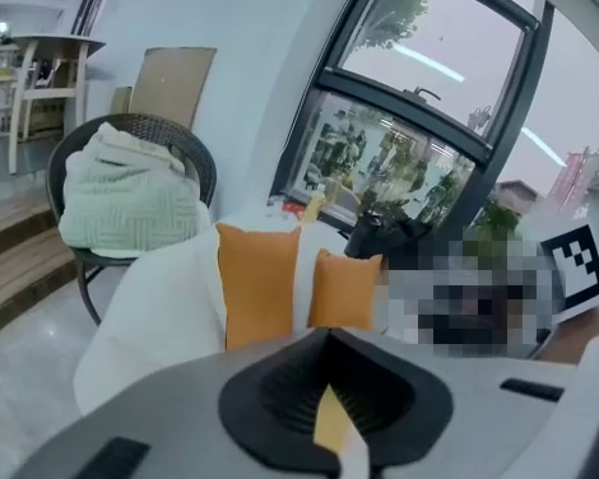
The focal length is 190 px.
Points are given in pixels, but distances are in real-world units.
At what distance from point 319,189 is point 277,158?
0.271 m

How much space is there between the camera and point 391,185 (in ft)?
2.980

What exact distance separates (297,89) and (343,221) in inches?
25.97

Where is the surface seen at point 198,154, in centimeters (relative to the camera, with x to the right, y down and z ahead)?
(-39.4, -31.8, 67.1)

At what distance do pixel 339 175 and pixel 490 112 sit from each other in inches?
32.93

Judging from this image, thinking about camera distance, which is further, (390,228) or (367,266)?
(390,228)

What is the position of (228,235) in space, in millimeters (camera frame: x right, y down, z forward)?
(-138, -8, 372)

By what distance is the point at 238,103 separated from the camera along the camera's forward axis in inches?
24.92

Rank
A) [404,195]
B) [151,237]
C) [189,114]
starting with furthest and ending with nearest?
1. [404,195]
2. [189,114]
3. [151,237]

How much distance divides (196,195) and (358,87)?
32.10 inches

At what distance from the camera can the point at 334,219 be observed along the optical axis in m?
0.992

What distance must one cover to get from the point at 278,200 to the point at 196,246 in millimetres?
590

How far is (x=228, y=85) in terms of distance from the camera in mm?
620

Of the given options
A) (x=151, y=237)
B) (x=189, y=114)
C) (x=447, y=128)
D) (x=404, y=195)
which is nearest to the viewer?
(x=151, y=237)

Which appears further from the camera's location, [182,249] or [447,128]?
[447,128]

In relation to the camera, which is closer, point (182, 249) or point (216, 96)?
point (182, 249)

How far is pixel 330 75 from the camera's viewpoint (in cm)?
71.6

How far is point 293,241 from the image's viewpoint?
16.86 inches

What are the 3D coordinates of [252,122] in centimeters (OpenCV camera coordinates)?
(-18.0, -42.4, 64.1)

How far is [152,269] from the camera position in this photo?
1.240 ft

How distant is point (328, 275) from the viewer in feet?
1.647

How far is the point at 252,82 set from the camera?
0.582 metres

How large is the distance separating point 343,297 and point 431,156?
827mm
